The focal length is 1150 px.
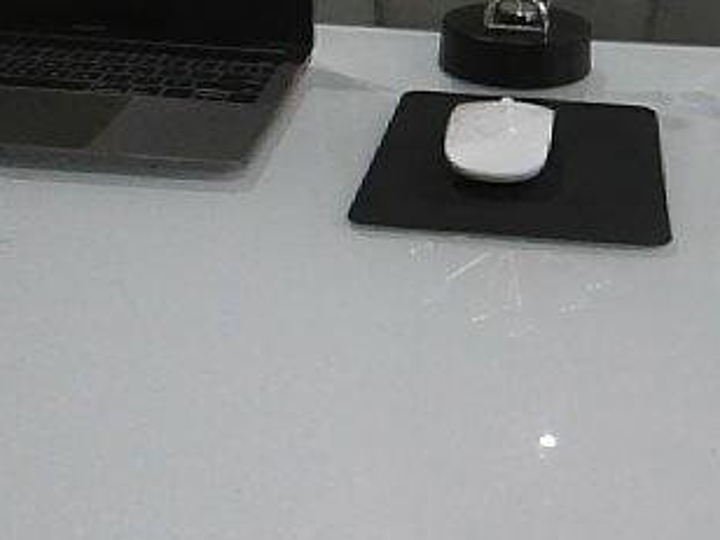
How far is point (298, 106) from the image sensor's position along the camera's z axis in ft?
2.414

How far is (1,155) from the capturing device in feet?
2.125

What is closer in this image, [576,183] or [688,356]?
[688,356]

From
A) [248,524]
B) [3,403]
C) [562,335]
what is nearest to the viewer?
[248,524]

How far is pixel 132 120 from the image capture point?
68.0 cm

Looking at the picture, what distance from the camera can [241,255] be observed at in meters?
0.551

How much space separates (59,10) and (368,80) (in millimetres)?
217

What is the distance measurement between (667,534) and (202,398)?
7.14 inches

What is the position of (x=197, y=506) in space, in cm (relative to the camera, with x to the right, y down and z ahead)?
(-5.3, 7.8, 38.6)

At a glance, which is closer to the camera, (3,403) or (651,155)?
(3,403)

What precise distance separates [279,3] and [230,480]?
0.475 metres

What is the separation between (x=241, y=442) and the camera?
41.8 centimetres

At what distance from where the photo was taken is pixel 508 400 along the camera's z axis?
0.438 metres

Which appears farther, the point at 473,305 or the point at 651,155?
the point at 651,155

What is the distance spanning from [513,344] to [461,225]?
0.112 metres

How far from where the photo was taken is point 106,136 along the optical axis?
65.8 centimetres

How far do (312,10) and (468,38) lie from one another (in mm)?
109

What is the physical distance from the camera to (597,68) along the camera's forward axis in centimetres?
81.1

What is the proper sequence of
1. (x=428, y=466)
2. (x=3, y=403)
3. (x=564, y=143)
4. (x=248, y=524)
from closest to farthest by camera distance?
(x=248, y=524), (x=428, y=466), (x=3, y=403), (x=564, y=143)

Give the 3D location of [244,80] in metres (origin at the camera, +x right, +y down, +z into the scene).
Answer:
(-0.071, -0.118, 0.745)

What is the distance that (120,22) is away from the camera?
0.822 meters

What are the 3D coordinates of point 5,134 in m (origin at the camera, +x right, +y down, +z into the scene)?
(-0.189, -0.072, 0.660)

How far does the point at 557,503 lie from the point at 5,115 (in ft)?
1.421
